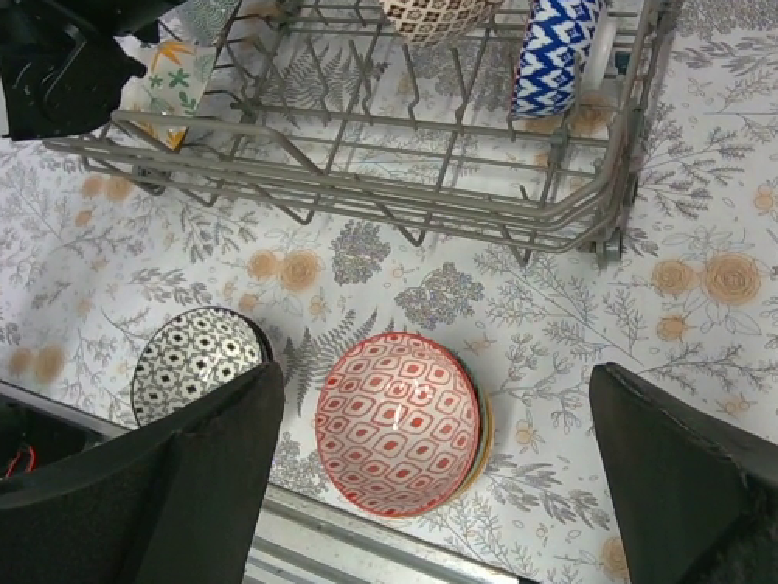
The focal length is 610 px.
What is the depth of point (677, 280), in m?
0.451
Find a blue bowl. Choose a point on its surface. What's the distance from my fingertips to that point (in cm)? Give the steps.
Where the fingertips would meet: at (436, 373), depth ~ 14.9 cm
Blue bowl: at (566, 11), depth ~ 38.9 cm
Ahead = object depth - fingertip depth = 38.9 - 14.9 = 24.0 cm
Right of the fingertips ~ 8.3 cm
Down from the fingertips ~ -20.3 cm
Total distance = sqrt(ahead**2 + right**2 + down**2) = sqrt(24.0**2 + 8.3**2 + (-20.3)**2) = 32.5 cm
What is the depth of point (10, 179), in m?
0.718
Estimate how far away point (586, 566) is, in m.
0.413
